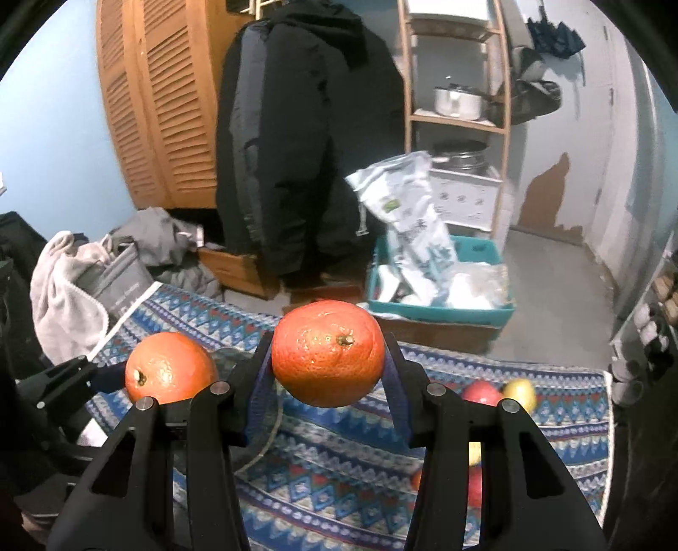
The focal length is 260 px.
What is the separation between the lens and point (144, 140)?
0.75m

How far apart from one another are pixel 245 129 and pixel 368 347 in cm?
62.6

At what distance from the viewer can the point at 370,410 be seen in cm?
35.9

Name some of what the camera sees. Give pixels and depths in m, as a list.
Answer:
- dimpled skin [327, 353]: 0.086 m

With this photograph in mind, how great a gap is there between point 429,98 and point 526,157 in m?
0.82

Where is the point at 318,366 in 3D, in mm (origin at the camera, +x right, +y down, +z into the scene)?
(-3, 32, 86)

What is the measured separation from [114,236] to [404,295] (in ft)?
3.19

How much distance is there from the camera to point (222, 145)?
2.008 feet

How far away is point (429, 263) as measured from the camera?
0.57 m

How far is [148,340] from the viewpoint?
0.13 metres

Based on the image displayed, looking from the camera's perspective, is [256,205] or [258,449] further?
[256,205]

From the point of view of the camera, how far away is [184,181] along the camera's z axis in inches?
32.40

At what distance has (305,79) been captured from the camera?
473 mm

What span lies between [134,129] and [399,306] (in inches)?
45.97

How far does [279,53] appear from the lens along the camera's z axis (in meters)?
0.43

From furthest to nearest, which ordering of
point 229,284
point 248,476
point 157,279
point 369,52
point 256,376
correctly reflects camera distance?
point 229,284 > point 157,279 > point 369,52 > point 248,476 > point 256,376

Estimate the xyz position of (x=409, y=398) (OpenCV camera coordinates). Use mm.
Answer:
(26, 39, 73)

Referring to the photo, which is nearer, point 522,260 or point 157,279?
point 157,279
